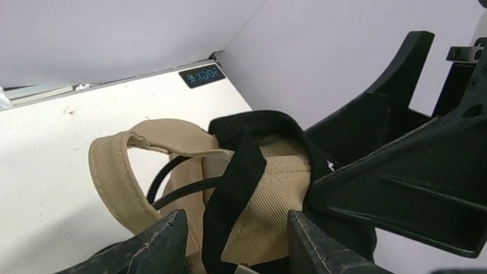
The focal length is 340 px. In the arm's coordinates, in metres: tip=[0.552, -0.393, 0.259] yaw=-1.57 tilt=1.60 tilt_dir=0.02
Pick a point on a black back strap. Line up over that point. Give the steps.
Black back strap: at (233, 176)
Where the gripper would land: (227, 224)
Gap right in the picture ≈ -0.006 m
Gap up in the picture ≈ 0.017 m
Picture right, in the arm's axes = (cos(yaw), sin(yaw)) = (cos(-1.57), sin(-1.57)) = (0.001, -1.000)
Picture up, in the arm's axes = (-sin(yaw), cos(yaw)) = (1.000, 0.001)
Move = gap right · picture right + gap up · picture up = -0.006 · (0.001, -1.000) + 0.017 · (1.000, 0.001) = (0.017, 0.006) m
Goal = tip + move = (0.552, -0.393) + (0.017, 0.006) = (0.569, -0.387) m
Length of the move = √(0.017² + 0.006²) = 0.018 m
Lined up before moving (within 0.02 m)? 0.018 < 0.02, so yes
